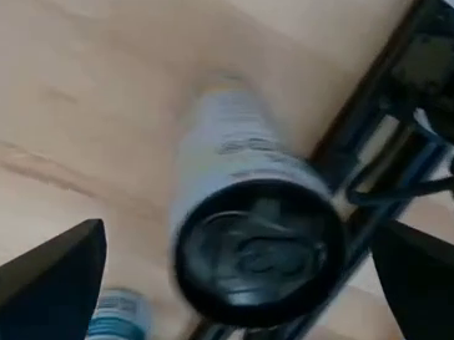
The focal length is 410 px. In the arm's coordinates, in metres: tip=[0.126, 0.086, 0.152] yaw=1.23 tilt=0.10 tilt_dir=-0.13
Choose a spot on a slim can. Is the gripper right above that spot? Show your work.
Slim can: pixel (253, 216)
Spot straight below the gripper: (243, 219)
Offset right in the picture: about 0.003 m
Offset up in the picture: about 0.001 m
Picture right, in the arm's axes = (cos(yaw), sin(yaw)) = (cos(1.23), sin(1.23)) = (0.334, 0.942)
Picture up, in the arm's axes = (-sin(yaw), cos(yaw)) = (-0.942, 0.334)
Move = offset right * picture right + offset up * picture up = 0.003 * (0.334, 0.942) + 0.001 * (-0.942, 0.334) = (0.000, 0.003) m
Target = tip + move = (0.126, 0.086) + (0.000, 0.003) = (0.126, 0.089) m
Length of the move = sqrt(0.000^2 + 0.003^2) = 0.003 m
Lined up (within 0.02 m)? 0.003 < 0.02, so yes
